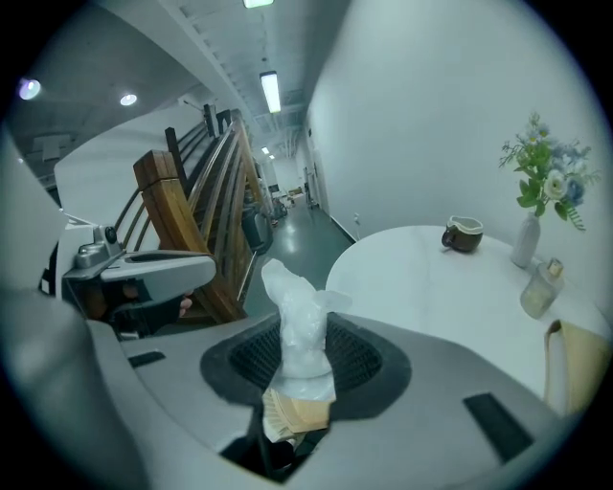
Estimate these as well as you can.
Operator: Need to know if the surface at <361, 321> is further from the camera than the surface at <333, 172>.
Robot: no
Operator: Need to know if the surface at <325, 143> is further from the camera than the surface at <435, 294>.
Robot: yes
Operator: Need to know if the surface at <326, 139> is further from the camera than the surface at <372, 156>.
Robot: yes
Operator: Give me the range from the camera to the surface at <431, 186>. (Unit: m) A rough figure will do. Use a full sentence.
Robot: The distance from the camera to the surface at <431, 186> comes out to 0.51 m.
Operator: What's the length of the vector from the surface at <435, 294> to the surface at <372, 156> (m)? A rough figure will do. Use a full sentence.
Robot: Taking depth into account, the surface at <435, 294> and the surface at <372, 156> are 1.02 m apart.
